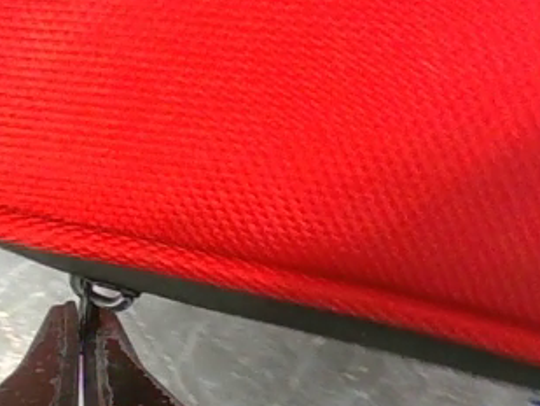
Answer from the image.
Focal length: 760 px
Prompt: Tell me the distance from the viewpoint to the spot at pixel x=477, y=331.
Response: about 130mm

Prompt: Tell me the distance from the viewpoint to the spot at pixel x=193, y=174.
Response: about 118mm

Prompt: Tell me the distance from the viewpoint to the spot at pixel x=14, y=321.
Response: about 205mm

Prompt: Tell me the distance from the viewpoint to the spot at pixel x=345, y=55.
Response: about 125mm

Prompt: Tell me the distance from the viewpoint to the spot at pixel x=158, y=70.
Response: about 116mm

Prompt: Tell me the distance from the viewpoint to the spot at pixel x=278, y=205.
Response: about 123mm

